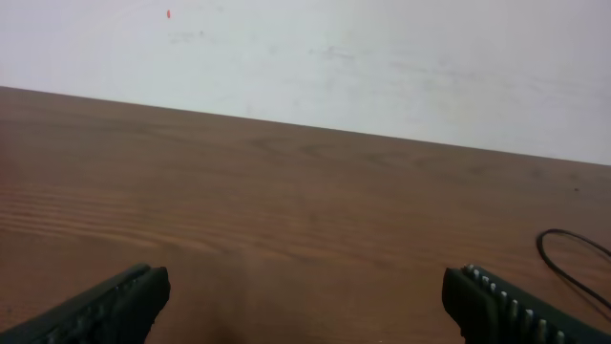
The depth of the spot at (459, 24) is 52.2 cm.
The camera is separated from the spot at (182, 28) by 51.2 cm.
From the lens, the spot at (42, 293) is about 25.0 cm away.
